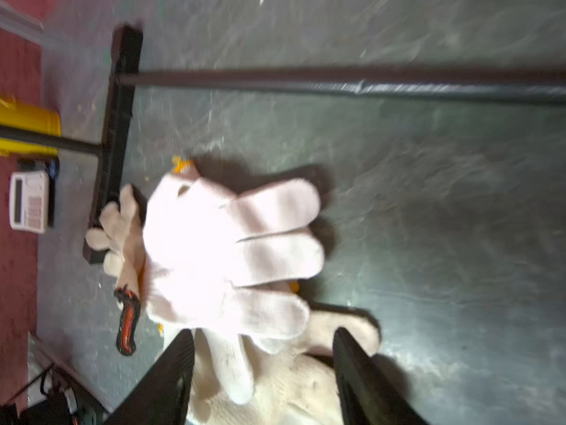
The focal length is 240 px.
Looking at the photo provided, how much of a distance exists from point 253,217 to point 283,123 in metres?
0.079

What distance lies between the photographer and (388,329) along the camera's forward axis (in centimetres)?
15.8

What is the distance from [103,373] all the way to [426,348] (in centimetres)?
44.2

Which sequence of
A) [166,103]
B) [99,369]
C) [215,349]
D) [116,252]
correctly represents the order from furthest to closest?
1. [99,369]
2. [116,252]
3. [166,103]
4. [215,349]

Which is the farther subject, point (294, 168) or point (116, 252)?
point (116, 252)

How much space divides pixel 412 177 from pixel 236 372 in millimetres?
158

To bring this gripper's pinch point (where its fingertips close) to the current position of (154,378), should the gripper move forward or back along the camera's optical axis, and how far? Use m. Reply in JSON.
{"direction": "back", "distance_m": 0.029}

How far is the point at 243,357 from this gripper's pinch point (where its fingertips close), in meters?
0.071

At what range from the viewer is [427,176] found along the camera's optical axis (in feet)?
0.486

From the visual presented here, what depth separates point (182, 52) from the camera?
25.9 cm

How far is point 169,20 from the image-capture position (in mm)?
272

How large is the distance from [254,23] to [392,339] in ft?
0.840

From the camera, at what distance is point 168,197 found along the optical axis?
20.0 centimetres

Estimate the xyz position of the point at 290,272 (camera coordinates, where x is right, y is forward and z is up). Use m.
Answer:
(0.005, 0.169, -0.039)

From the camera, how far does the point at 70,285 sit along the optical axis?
1.355ft

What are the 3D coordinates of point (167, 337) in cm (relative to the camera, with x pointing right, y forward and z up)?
(-9.5, 18.9, -9.5)

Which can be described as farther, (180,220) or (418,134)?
(180,220)

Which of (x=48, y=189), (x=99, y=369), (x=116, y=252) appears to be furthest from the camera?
(x=48, y=189)

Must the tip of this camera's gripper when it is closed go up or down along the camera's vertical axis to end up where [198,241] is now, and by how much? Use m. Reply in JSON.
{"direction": "up", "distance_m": 0.029}

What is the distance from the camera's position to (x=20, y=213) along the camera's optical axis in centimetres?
49.0

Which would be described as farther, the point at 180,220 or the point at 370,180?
the point at 180,220

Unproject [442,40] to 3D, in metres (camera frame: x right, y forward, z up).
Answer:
(0.091, 0.144, 0.092)

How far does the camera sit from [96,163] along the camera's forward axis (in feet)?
1.207

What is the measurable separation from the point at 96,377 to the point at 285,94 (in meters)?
0.478

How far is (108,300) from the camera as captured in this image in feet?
1.121

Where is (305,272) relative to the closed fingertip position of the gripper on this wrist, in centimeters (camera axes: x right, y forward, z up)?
(2.3, 7.1, 1.1)

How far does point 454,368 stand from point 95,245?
1.306ft
